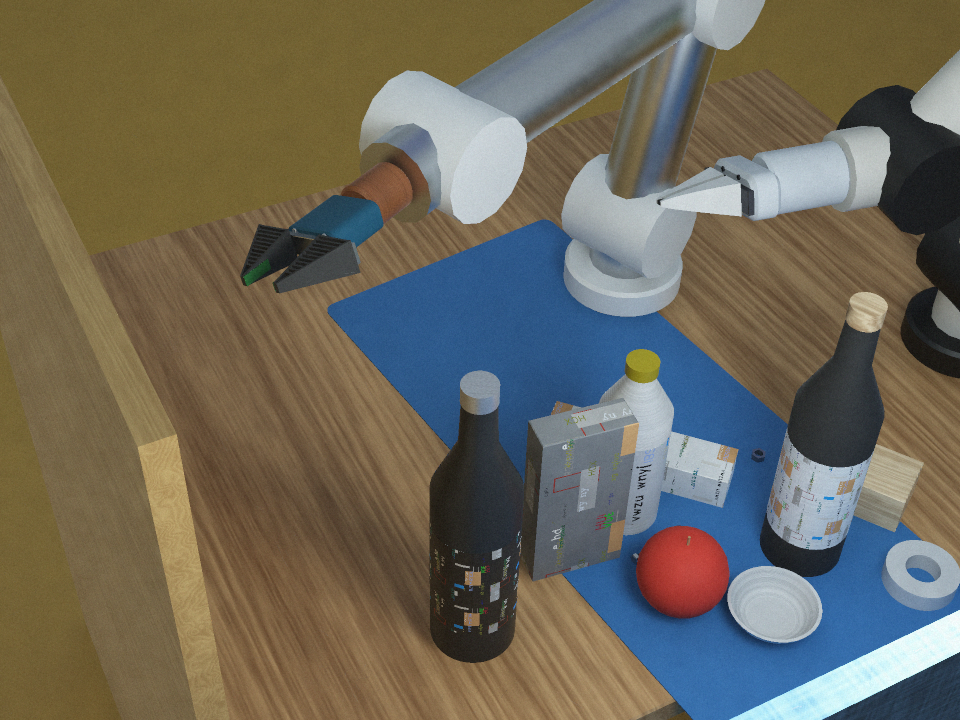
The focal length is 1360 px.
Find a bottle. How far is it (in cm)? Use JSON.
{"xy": [475, 532], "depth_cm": 107.0}
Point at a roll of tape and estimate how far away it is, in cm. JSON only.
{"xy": [915, 588], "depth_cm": 123.5}
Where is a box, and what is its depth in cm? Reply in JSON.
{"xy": [577, 487], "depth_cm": 118.4}
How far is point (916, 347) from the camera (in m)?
1.479
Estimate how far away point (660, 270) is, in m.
1.510
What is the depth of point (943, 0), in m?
3.460
